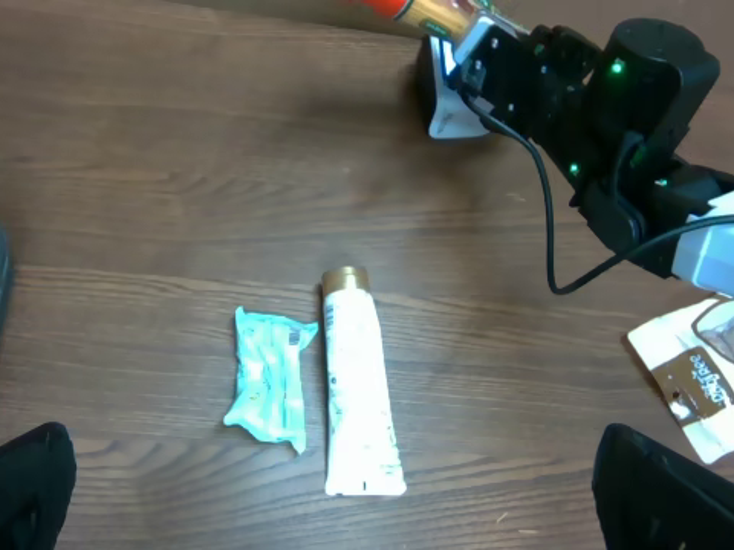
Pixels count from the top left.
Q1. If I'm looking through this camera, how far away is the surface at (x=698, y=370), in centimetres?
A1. 56.3 cm

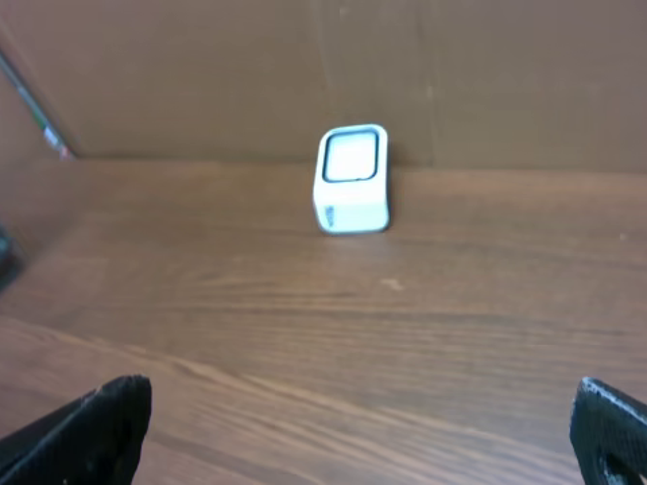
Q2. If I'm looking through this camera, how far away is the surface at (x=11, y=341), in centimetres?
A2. 56.2 cm

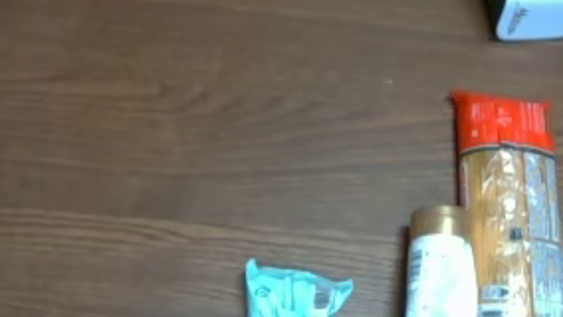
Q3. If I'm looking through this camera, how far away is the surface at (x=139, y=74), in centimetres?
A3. 58.1 cm

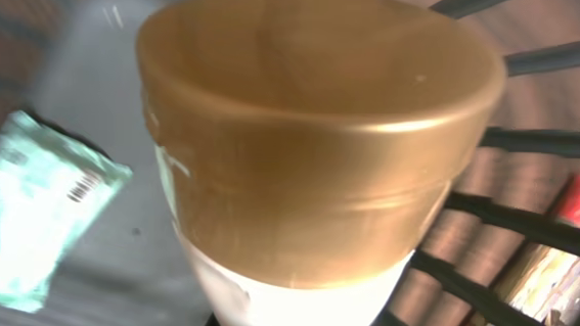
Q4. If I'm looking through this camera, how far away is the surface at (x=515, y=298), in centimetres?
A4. 41.8 cm

